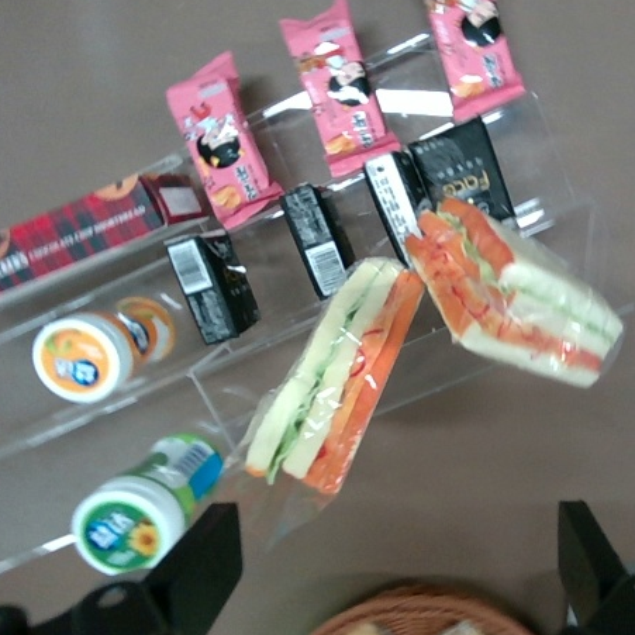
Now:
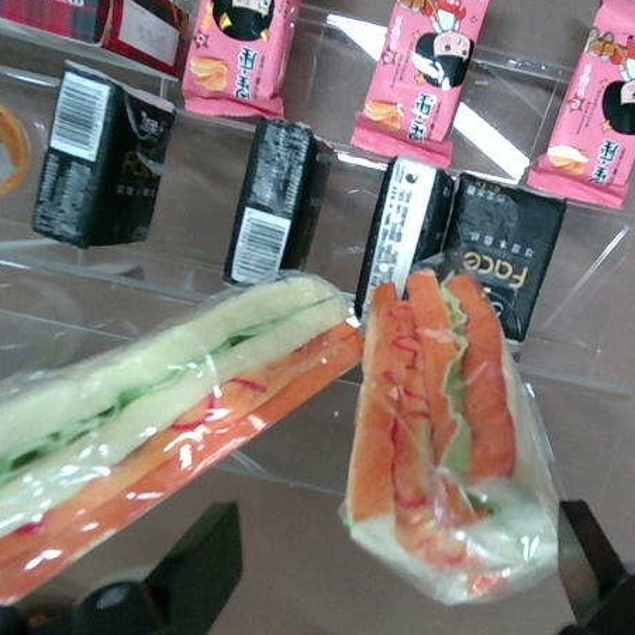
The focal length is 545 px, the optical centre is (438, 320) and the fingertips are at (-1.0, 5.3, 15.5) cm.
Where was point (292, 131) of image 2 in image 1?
[299, 191]
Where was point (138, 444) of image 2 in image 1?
[342, 389]
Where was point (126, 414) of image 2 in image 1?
[326, 380]
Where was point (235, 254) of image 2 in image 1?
[317, 280]
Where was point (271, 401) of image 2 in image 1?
[390, 334]
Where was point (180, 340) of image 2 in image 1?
[325, 330]
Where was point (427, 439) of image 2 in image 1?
[471, 281]
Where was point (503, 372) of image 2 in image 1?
[490, 227]
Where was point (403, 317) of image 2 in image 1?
[428, 244]
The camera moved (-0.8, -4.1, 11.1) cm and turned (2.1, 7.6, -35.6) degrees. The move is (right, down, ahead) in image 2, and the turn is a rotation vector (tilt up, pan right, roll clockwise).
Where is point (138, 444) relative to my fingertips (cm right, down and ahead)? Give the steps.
Match in image 1: (342, 389)
Lens distortion: small
Without the rotation = (342, 389) rotated by (-2.1, -7.6, 35.6) degrees = (240, 317)
Parallax in y = 317 - 444 = -127 px
Pixels from centre = 317 - 320 = -3 px
Depth = (focal length × move down - pixels from centre × move ahead) / parallax = (545 × (-4.1) - (-3) × 11.1) / (-127) = (-2234.5 - (-33.3)) / (-127) = -2201.2 / (-127) = 17.3 cm
Right of the camera = (x - centre x) × depth / focal length = (138 - 438) × 17.3 / 545 = -9.5 cm
Down from the camera = (y - centre y) × depth / focal length = (444 - 320) × 17.3 / 545 = 3.9 cm
From the fingertips = (right, down, depth) - fingertips = (-9.5, 3.9, 17.3) - (-1.0, 5.3, 15.5) = (-8.5, -1.4, 1.8) cm
Between the fingers? no
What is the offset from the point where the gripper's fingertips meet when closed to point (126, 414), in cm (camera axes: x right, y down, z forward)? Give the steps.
Match in image 1: (326, 380)
Lens distortion: small
Without the rotation = (326, 380) rotated by (-2.1, -7.6, 35.6) degrees = (231, 300)
Parallax in y = 300 - 414 = -114 px
Pixels from centre = 300 - 320 = -20 px
Depth = (focal length × move down - pixels from centre × move ahead) / parallax = (545 × (-4.1) - (-20) × 11.1) / (-114) = (-2234.5 - (-222)) / (-114) = -2012.5 / (-114) = 17.7 cm
Right of the camera = (x - centre x) × depth / focal length = (126 - 438) × 17.7 / 545 = -10.1 cm
Down from the camera = (y - centre y) × depth / focal length = (414 - 320) × 17.7 / 545 = 3.1 cm
From the fingertips = (right, down, depth) - fingertips = (-10.1, 3.1, 17.7) - (-1.0, 5.3, 15.5) = (-9.1, -2.2, 2.2) cm
Between the fingers? no
